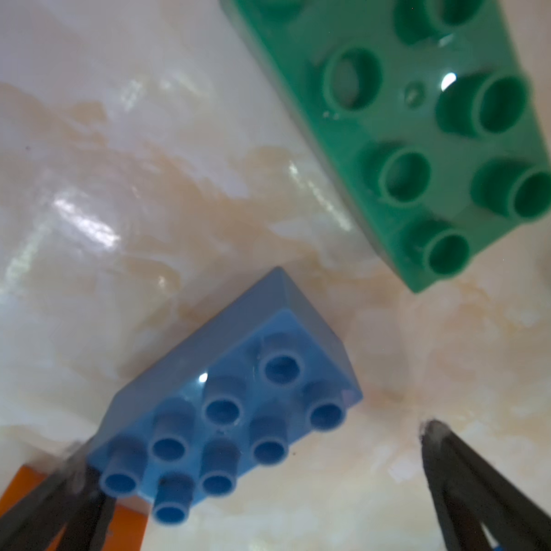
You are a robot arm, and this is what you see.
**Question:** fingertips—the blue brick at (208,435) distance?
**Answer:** 27 mm

